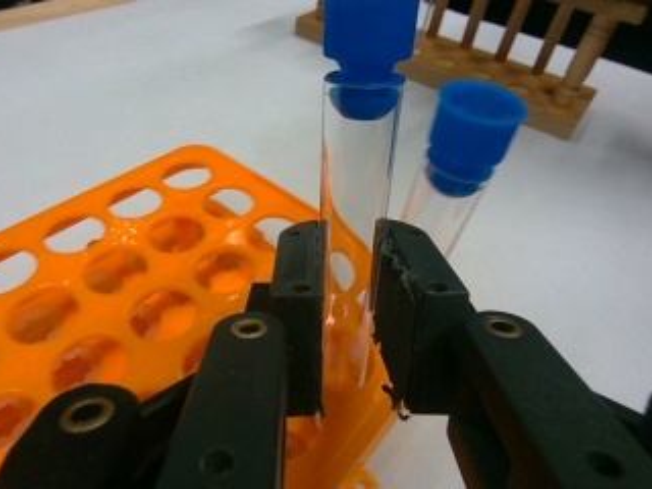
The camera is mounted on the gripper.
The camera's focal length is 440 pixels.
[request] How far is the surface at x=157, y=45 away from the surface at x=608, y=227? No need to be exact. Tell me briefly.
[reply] About 341 mm apart.
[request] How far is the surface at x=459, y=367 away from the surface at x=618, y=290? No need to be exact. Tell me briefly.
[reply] About 187 mm apart.
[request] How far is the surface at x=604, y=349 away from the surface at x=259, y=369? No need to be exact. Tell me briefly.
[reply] About 186 mm apart.
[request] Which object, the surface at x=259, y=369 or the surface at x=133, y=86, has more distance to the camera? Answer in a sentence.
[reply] The surface at x=133, y=86 is further.
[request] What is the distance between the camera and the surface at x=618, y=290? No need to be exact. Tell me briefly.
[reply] 219 mm from the camera.
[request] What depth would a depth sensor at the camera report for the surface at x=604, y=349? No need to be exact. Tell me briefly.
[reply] Looks like 194 mm.
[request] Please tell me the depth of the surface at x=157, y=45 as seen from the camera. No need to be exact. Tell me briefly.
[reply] Around 347 mm.
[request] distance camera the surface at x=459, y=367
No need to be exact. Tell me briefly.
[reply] 76 mm or so.
